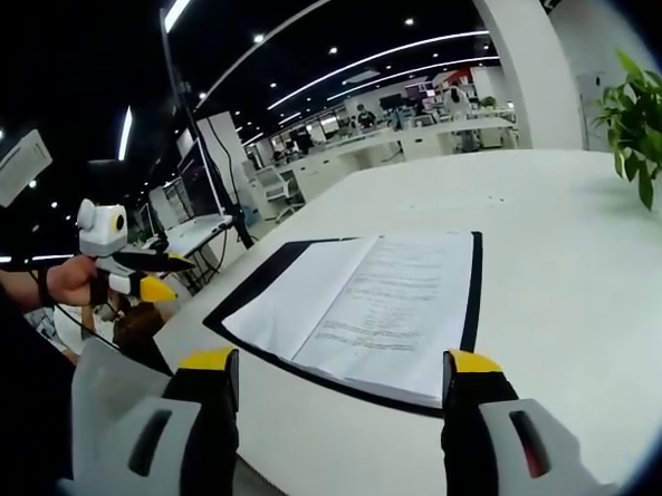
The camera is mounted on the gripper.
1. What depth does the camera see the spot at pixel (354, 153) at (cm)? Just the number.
289.9
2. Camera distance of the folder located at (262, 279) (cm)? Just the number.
50.8
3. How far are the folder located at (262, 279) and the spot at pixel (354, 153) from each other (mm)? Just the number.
2764
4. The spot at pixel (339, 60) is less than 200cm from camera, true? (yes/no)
no
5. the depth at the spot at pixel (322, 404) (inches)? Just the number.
8.2
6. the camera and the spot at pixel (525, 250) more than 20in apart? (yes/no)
no
